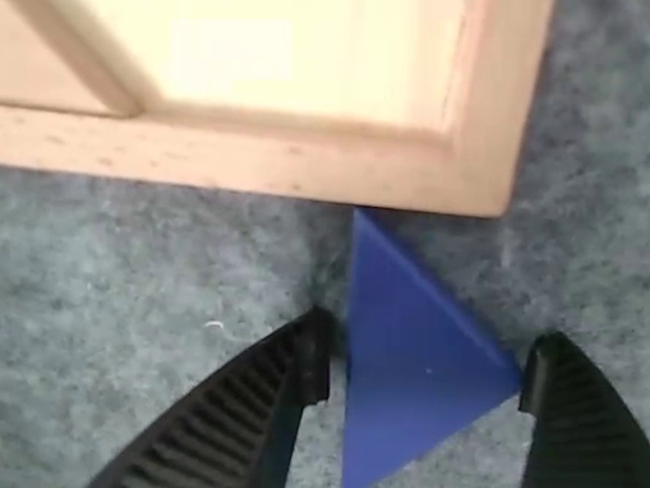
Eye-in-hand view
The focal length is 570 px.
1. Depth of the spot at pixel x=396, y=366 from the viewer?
0.117 m
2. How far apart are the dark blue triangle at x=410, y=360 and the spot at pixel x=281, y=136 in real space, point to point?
0.052 m
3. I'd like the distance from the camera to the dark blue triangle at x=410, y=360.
0.117 m
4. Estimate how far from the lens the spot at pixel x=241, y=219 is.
0.114 m
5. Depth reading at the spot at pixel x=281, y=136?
0.102 m
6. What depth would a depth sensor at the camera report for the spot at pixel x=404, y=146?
0.101 m
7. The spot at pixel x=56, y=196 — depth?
0.116 m
